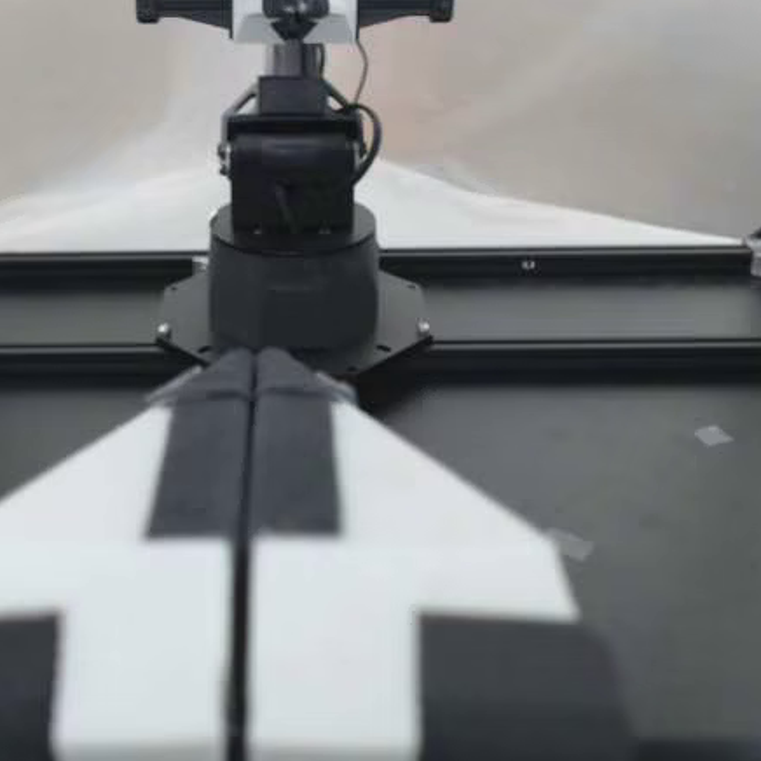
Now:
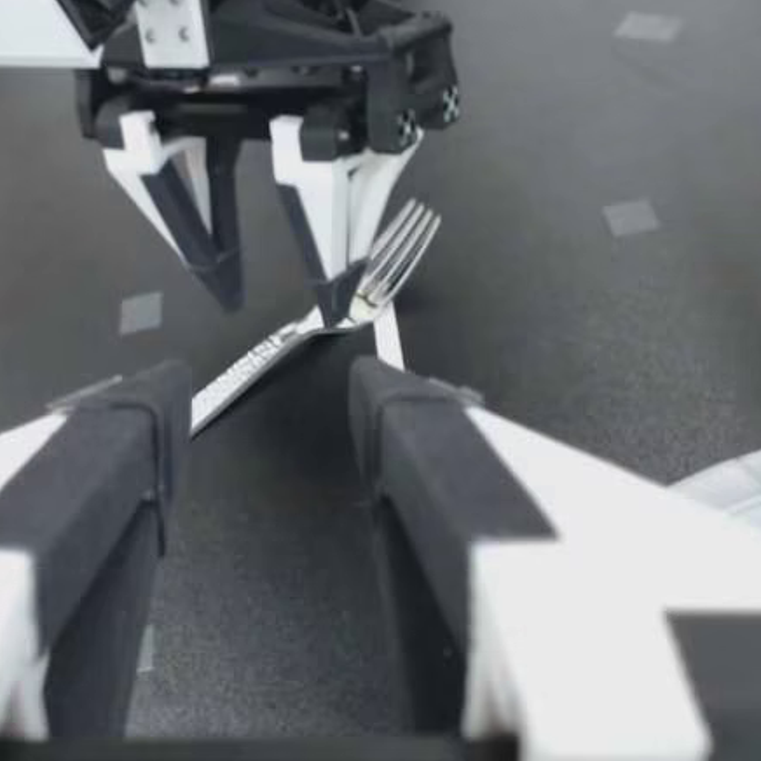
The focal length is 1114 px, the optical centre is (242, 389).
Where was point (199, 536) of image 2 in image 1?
out of view
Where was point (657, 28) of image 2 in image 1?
[573, 544]
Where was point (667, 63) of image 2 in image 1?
[580, 577]
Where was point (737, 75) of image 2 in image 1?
[638, 600]
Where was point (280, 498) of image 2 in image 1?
out of view
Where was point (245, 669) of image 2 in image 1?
out of view
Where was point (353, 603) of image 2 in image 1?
out of view
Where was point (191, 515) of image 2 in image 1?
out of view
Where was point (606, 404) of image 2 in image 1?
out of view
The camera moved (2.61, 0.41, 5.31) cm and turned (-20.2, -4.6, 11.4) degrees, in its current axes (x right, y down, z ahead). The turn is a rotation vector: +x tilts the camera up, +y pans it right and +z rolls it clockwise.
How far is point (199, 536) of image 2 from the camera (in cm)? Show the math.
In image 1: out of view, so can't triangulate
Estimated depth ≈ 41.6 cm
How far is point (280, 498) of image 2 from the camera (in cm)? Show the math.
In image 1: out of view, so can't triangulate
Estimated depth ≈ 41.9 cm
